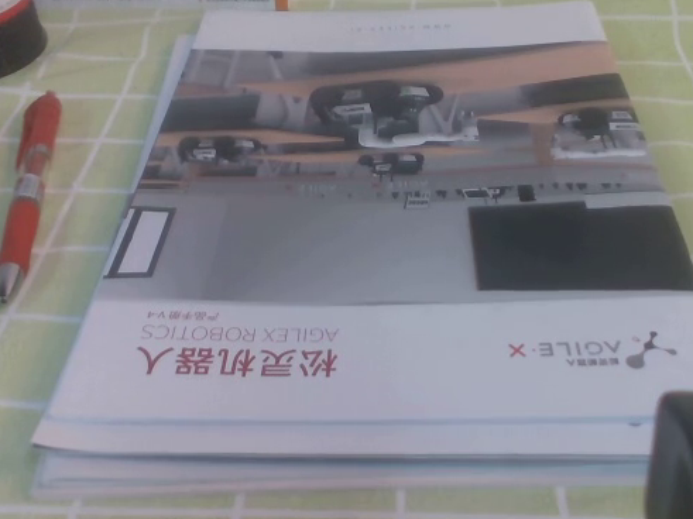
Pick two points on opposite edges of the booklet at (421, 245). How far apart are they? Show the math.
True size: about 21.2 cm
Opposite edges: (110, 253), (684, 239)
Apparent size = sqrt((684 - 110)^2 + (253 - 239)^2) = 574 px
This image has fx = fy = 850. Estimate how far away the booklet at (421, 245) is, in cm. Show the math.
Distance from the camera = focal length * true size / apparent size = 850 * 21.2 / 574 = 31.4 cm
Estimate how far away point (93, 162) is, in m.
0.38
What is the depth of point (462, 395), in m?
0.27
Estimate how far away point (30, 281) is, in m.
0.33
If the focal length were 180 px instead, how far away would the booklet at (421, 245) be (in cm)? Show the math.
Distance from the camera = focal length * true size / apparent size = 180 * 21.2 / 574 = 6.6 cm
